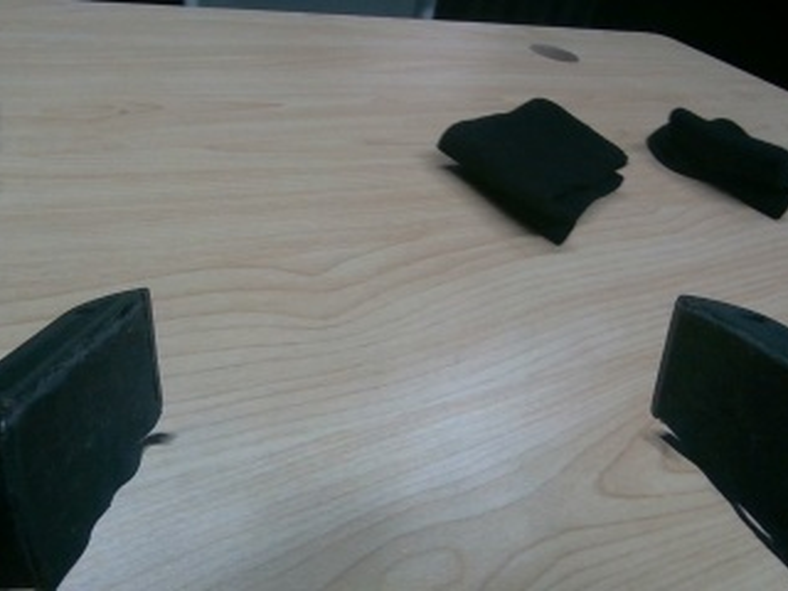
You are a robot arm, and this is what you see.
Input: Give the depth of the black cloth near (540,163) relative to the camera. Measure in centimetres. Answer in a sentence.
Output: By my estimate, the black cloth near (540,163) is 28.0cm from the camera.
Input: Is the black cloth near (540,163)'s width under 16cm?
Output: yep
